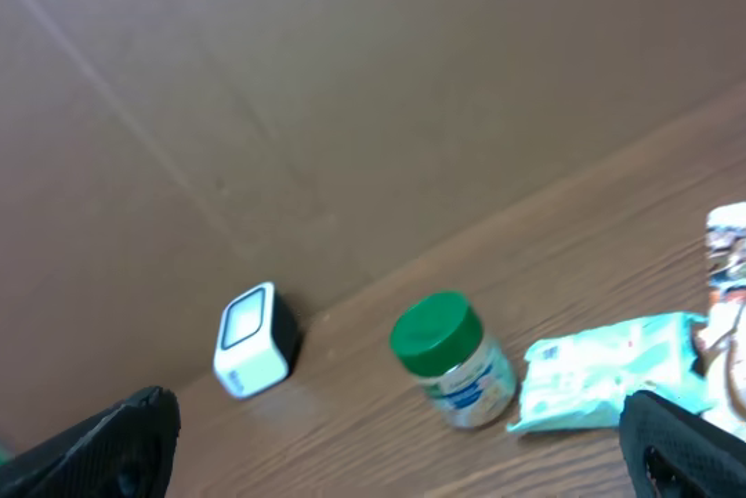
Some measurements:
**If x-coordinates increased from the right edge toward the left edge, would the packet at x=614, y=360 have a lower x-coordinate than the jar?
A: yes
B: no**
A

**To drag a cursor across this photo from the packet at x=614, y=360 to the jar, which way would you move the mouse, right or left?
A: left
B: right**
A

